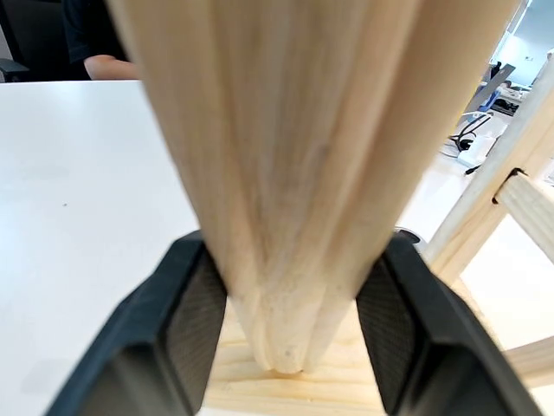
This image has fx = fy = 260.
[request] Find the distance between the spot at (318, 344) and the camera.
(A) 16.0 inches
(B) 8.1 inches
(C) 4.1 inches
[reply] C
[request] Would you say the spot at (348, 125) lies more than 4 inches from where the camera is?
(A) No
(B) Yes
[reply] A
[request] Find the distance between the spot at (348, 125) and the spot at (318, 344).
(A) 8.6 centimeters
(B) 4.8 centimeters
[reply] A
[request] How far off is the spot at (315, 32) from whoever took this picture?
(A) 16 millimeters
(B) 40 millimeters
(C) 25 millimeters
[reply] B
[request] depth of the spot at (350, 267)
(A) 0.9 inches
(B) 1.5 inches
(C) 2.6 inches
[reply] C
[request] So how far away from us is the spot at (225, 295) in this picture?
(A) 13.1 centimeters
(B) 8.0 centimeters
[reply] B
